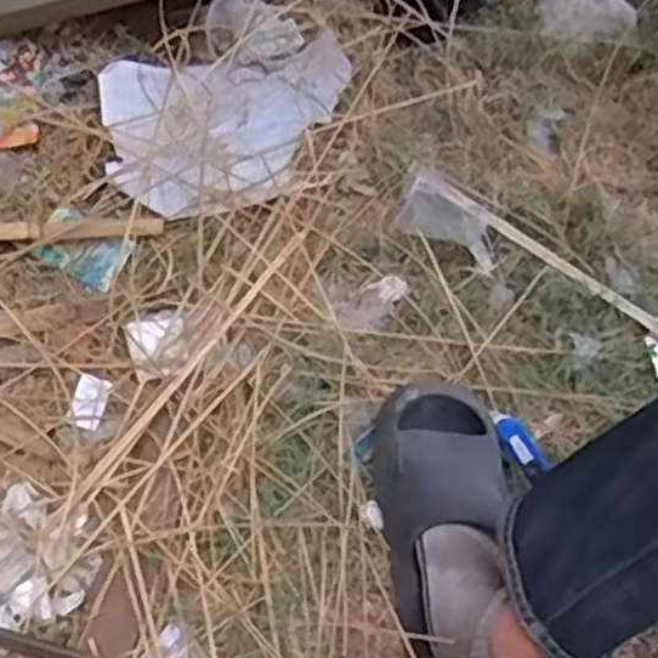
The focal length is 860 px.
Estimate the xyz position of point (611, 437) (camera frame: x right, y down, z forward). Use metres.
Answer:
(0.201, 0.079, 0.629)

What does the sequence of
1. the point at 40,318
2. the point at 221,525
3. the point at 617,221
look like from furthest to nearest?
the point at 617,221 → the point at 40,318 → the point at 221,525

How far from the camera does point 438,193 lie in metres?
0.864

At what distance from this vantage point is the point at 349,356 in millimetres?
839

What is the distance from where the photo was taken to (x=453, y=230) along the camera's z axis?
0.899 meters

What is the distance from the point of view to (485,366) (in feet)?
2.784

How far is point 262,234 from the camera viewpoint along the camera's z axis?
897 mm

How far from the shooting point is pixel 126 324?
0.829 metres

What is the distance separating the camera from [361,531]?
2.562ft

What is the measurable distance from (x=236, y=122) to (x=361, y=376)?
32.2 cm

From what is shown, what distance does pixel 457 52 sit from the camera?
1.014m

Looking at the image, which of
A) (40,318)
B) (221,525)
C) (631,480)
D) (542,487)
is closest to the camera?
(631,480)

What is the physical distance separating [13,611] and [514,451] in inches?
19.02

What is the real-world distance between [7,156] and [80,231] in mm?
125

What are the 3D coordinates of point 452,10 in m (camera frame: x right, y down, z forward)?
(0.136, -0.356, 1.029)

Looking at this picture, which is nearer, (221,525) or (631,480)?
(631,480)

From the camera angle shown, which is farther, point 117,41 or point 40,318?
point 117,41

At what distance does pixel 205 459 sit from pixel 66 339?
0.190 meters

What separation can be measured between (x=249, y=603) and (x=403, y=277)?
1.192 ft

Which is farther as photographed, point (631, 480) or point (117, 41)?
point (117, 41)

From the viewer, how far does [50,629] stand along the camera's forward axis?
734 mm

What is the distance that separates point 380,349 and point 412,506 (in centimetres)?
18.0

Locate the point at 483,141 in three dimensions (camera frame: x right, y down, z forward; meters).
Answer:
(0.164, -0.199, 0.970)
